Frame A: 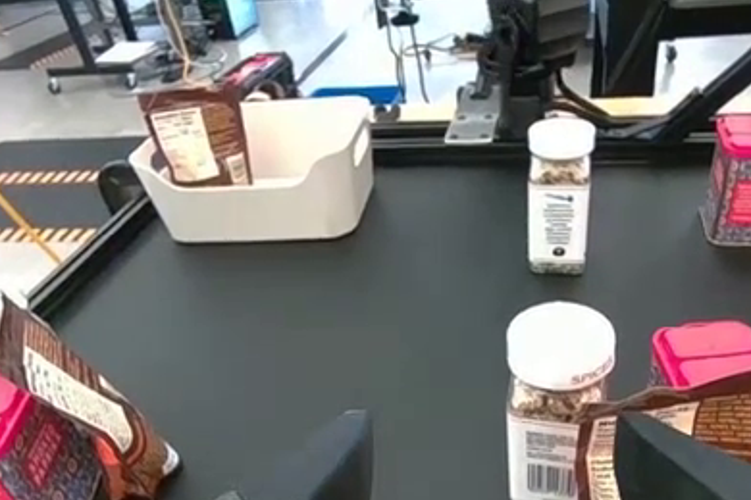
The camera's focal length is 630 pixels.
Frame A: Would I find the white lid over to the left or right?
Right
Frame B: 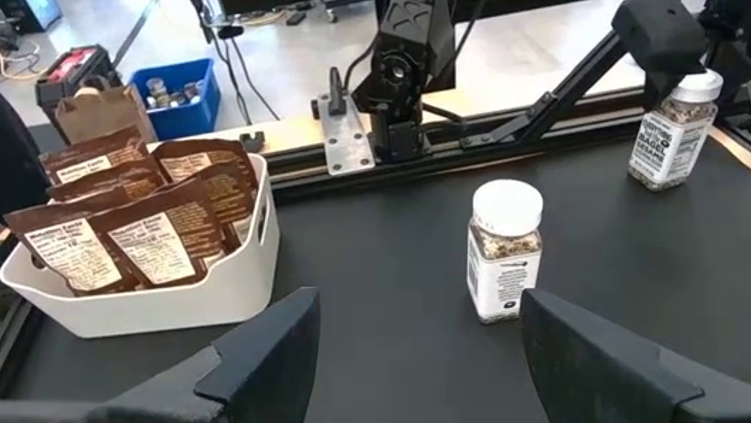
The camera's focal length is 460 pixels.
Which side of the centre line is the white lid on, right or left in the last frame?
Right
